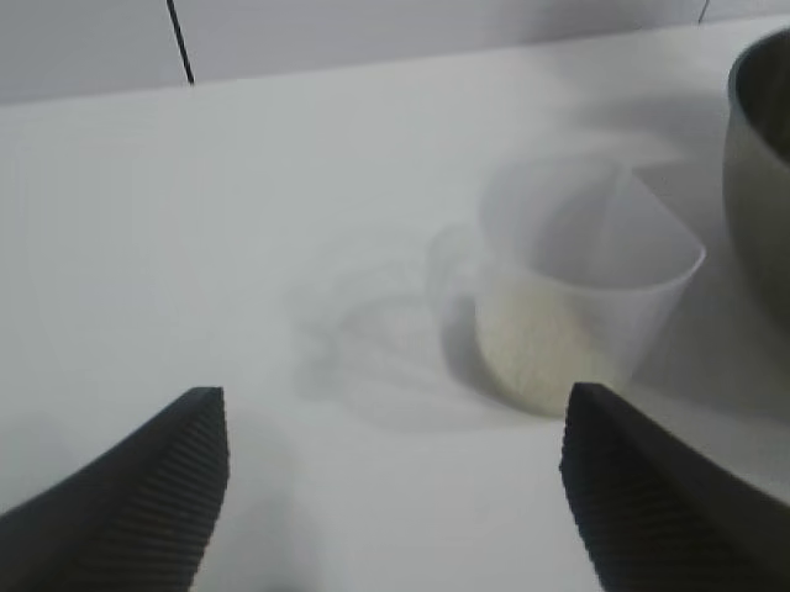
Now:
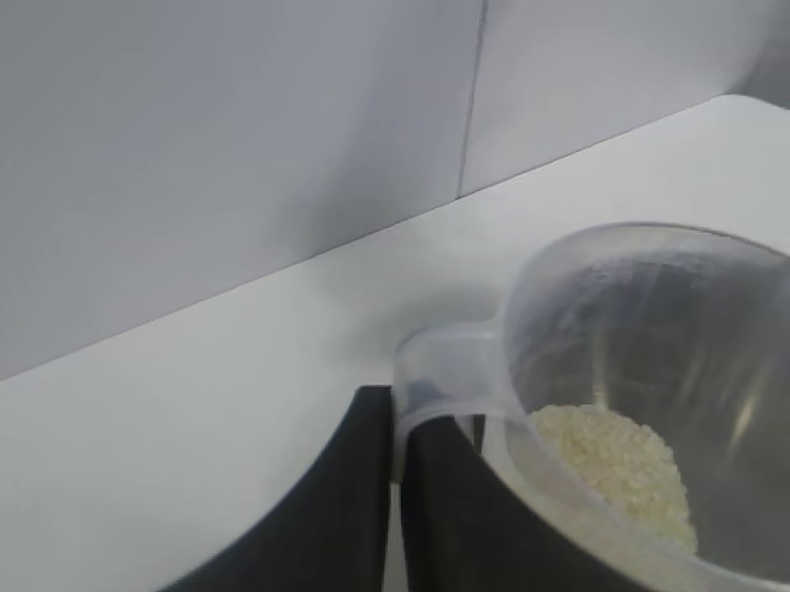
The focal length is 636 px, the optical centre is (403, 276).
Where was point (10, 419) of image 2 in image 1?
[255, 87]
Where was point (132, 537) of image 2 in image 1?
[346, 181]
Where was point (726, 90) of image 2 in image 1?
out of view
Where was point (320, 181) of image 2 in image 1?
out of view
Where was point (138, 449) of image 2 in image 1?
[356, 127]
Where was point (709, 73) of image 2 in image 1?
out of view
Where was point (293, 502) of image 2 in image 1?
on the gripper
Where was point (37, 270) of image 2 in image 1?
out of view
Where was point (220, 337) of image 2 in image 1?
[436, 67]
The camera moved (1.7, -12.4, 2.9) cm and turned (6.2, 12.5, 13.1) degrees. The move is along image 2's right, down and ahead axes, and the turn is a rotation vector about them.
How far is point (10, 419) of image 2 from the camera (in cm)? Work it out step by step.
Same point in image 1: (255, 87)
Lens distortion: small
With the camera's turn undone = (255, 87) rotated by (-6.2, -12.5, -13.1) degrees = (70, 204)
Disparity in y = 204 - 419 = -215 px
Pixels from centre = 204 - 276 = -72 px
Depth = (focal length * move down - pixels from centre * move ahead) / disparity = (636 * (-12.4) - (-72) * 2.9) / (-215) = (-7886.4 - (-208.8)) / (-215) = -7677.6 / (-215) = 35.7 cm
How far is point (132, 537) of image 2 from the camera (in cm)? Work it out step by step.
Same point in image 1: (346, 181)
Lens distortion: small
With the camera's turn undone = (346, 181) rotated by (-6.2, -12.5, -13.1) degrees = (190, 280)
Disparity in y = 280 - 537 = -257 px
Pixels from centre = 280 - 276 = 4 px
Depth = (focal length * move down - pixels from centre * move ahead) / disparity = (636 * (-12.4) - 4 * 2.9) / (-257) = (-7886.4 - 11.6) / (-257) = -7898 / (-257) = 30.7 cm
